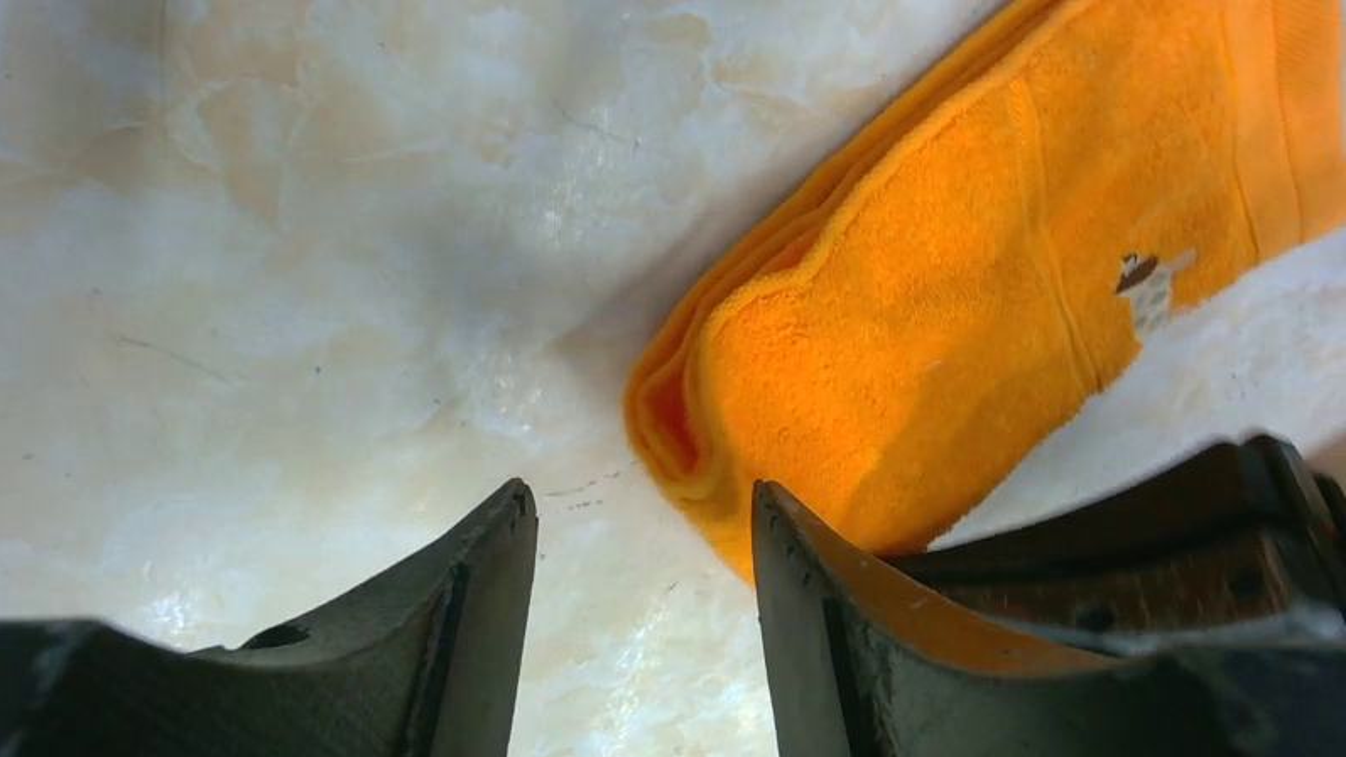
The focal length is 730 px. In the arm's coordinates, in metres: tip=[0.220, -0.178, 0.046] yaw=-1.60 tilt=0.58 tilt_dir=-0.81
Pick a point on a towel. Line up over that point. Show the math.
Towel: pixel (1100, 164)
Where the gripper would land: (577, 421)
Gap right in the image ≈ 0.142 m
Gap up in the image ≈ 0.055 m
Image right, in the arm's axes = (cos(yaw), sin(yaw)) = (cos(-1.60), sin(-1.60)) = (-0.029, -1.000)
Image up, in the arm's axes = (-sin(yaw), cos(yaw)) = (1.000, -0.029)
Move = gap right × image right + gap up × image up = 0.142 × (-0.029, -1.000) + 0.055 × (1.000, -0.029) = (0.051, -0.144) m
Target = tip + move = (0.220, -0.178) + (0.051, -0.144) = (0.271, -0.322) m
Distance to move = √(0.051² + (-0.144)²) = 0.153 m
Lined up to begin with (within 0.02 m)? 0.153 ≥ 0.02, so no
